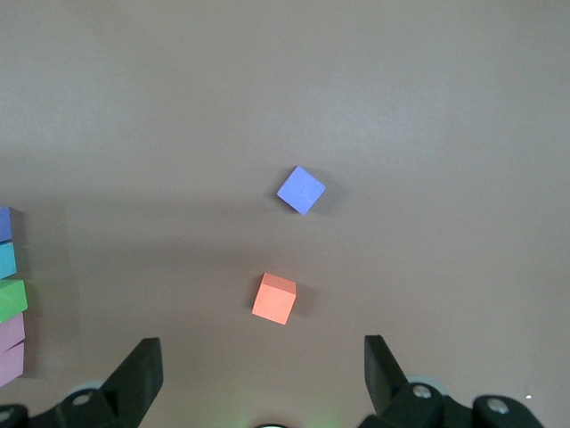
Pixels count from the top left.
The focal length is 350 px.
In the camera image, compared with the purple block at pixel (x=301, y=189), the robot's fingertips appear lower.
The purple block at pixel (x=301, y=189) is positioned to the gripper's right.
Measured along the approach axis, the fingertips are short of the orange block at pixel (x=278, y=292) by 423mm.
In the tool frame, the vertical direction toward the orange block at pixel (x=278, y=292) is down.
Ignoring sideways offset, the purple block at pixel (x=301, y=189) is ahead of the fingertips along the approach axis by 413mm.
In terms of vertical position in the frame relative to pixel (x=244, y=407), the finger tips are further up.
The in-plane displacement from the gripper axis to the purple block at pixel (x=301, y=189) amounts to 38mm to the right and 55mm up.
